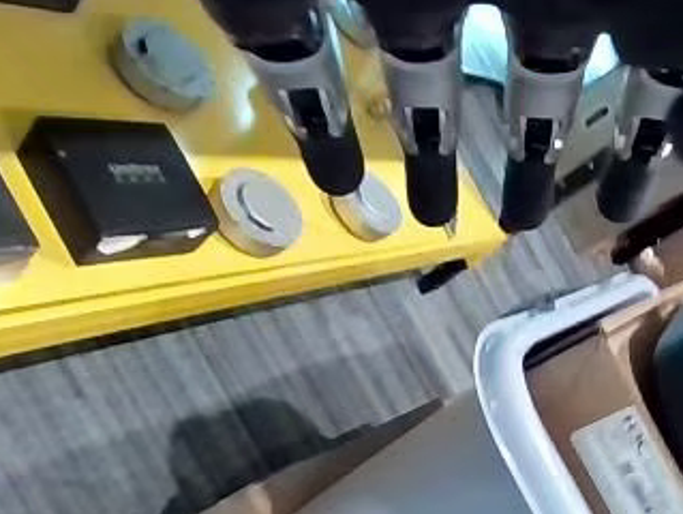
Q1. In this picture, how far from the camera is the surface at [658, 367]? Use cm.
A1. About 37.1 cm.

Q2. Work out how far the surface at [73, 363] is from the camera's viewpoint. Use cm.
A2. Estimated at 74.9 cm.

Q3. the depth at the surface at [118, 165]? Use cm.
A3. Estimated at 57.7 cm.

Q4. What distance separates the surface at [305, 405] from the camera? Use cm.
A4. I'd say 91.0 cm.

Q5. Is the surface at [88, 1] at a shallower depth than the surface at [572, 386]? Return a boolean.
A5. False

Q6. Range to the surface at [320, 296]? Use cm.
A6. Maybe 103.3 cm.

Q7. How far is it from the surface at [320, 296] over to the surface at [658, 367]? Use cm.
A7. Roughly 69.7 cm in a straight line.

